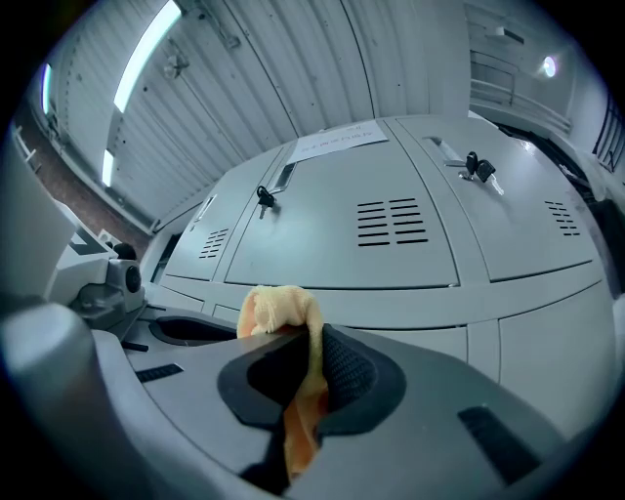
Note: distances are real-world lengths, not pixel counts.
The segment joining the point at (211,231) and the point at (285,268) has a length of 23 cm.
Comparing how far the point at (324,367) and the point at (235,178) are from the camera, the nearer is the point at (324,367).
Going straight from the point at (235,178) to the point at (436,249) covers 51 cm.
When the point at (437,225) and the point at (211,231) are compared by camera distance, the farther is the point at (211,231).
The point at (306,301) lies at roughly 10 cm from the camera.
Measured from the camera, the point at (436,249) is 11 cm away.
